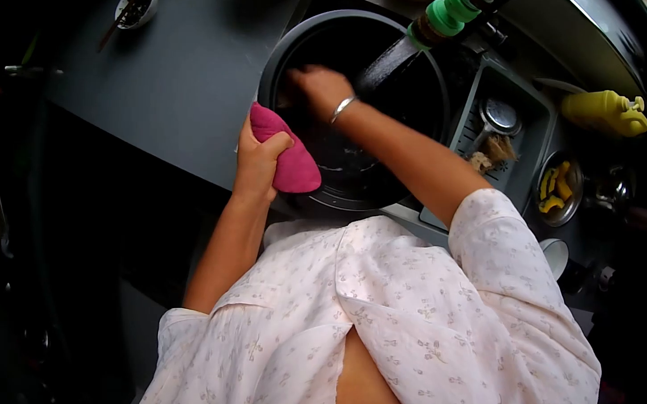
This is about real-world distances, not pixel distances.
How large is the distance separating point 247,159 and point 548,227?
646mm

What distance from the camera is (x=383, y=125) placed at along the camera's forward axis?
13.75 inches

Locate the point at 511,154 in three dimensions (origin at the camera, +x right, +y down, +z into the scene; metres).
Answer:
(0.439, -0.104, 0.527)

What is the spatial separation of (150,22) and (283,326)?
2.342 feet

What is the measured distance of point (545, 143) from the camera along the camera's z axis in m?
0.483

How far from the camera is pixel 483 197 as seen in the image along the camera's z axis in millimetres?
251

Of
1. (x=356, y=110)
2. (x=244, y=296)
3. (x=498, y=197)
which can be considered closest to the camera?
(x=244, y=296)

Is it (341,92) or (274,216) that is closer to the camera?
(341,92)

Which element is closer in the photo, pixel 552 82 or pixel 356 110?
pixel 356 110

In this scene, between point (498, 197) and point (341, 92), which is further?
point (341, 92)

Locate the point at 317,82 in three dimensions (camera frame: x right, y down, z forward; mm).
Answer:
(-11, -176, 379)

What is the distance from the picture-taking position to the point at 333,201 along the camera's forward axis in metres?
0.386

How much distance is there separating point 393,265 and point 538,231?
0.511 meters

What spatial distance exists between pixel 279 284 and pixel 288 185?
0.146m

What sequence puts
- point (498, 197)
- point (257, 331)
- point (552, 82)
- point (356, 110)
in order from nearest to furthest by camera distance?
point (257, 331) → point (498, 197) → point (356, 110) → point (552, 82)

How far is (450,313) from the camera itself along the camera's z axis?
17.5 centimetres

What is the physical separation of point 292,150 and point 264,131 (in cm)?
4.6

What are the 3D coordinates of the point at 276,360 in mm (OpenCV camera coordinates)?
(-31, 100, 151)

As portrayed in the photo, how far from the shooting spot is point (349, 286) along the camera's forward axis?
0.235 meters

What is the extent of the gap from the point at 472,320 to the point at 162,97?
0.678m

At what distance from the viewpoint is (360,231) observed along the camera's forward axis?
0.345 meters

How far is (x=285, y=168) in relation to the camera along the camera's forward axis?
34.0 centimetres

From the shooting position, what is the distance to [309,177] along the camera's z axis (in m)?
0.359
